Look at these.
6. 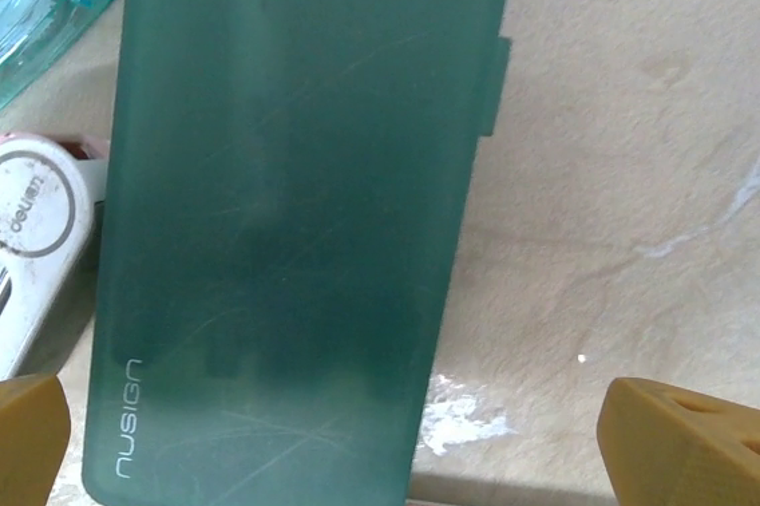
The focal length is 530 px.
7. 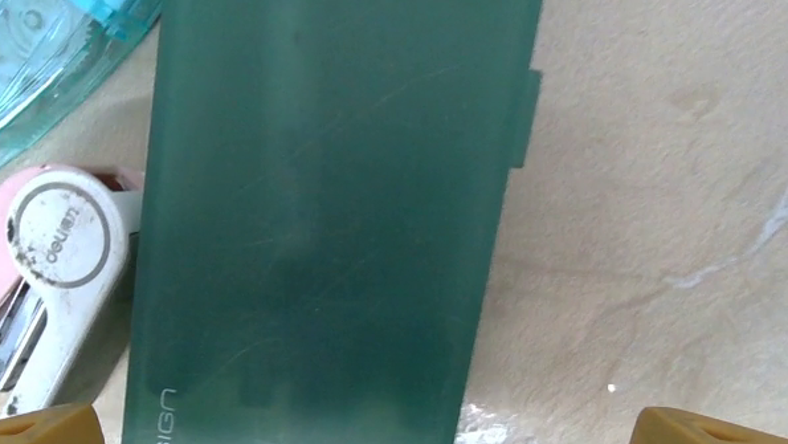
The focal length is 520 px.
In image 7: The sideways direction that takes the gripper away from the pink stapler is right.
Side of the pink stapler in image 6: left.
